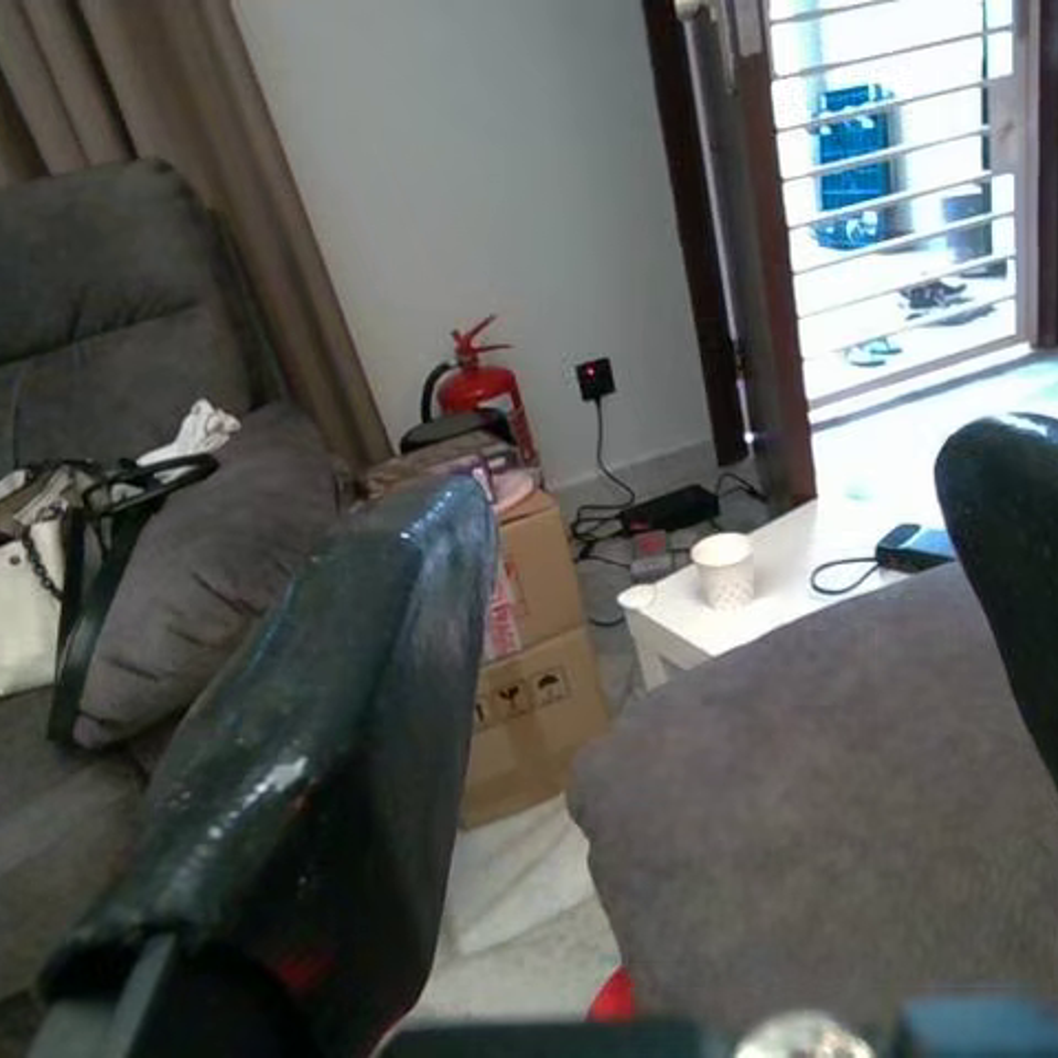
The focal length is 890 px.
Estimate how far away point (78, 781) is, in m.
0.813
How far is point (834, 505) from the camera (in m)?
1.087
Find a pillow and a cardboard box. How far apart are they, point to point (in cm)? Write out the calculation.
Pillow: at (217, 556), depth ≈ 80.0 cm
Cardboard box: at (534, 607), depth ≈ 112.4 cm
Offset across the image ≈ 26.4 cm
Depth offset = 112.4 − 80.0 = 32.4 cm
Straight-line distance = √(offset across the image² + depth offset²) = √(26.4² + 32.4²) = 41.8 cm
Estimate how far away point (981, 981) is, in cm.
34.6
